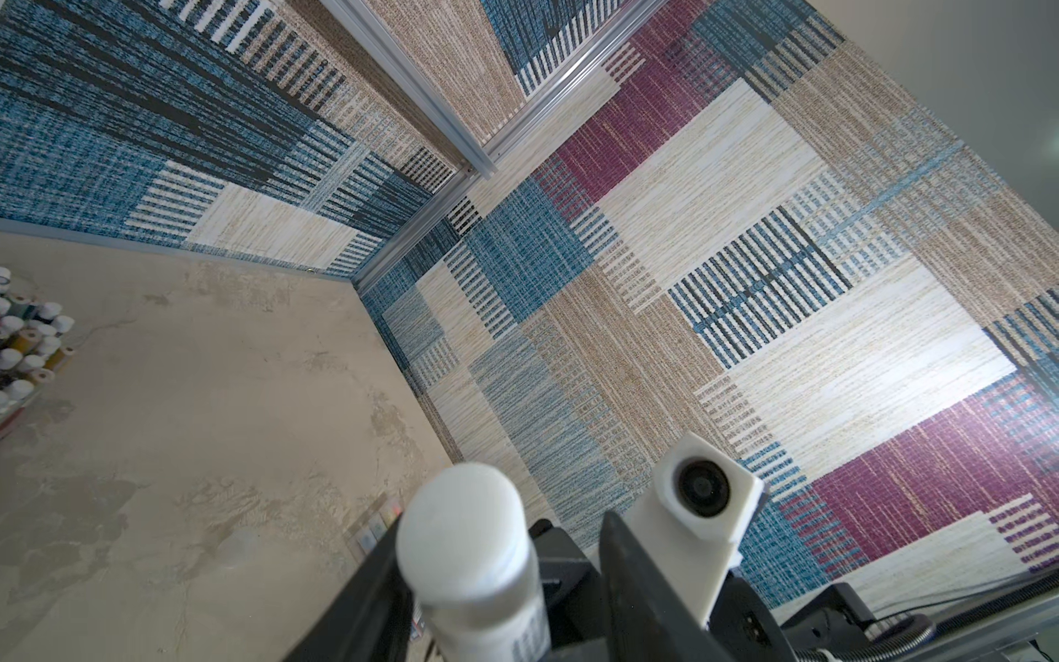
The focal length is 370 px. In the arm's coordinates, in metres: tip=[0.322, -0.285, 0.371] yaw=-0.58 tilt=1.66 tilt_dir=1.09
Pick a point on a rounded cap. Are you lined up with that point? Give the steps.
Rounded cap: at (461, 534)
Going straight down, the gripper lands: below the picture
Gap right in the picture ~ -0.023 m
Gap up in the picture ~ -0.022 m, after correcting for the viewing angle (in raw pixels, the point is above the landing spot)
Picture right, in the arm's axes = (cos(yaw), sin(yaw)) = (cos(-0.58), sin(-0.58)) = (0.836, -0.548)
Picture up, in the arm's axes = (-sin(yaw), cos(yaw)) = (0.548, 0.836)
Move = gap right * picture right + gap up * picture up = -0.023 * (0.836, -0.548) + (-0.022) * (0.548, 0.836) = (-0.031, -0.006) m
Target = tip + move = (0.322, -0.285) + (-0.031, -0.006) = (0.291, -0.291) m
Distance to move = sqrt((-0.031)**2 + (-0.006)**2) = 0.032 m
Lined up (within 0.02 m)? 0.032 >= 0.02, so no
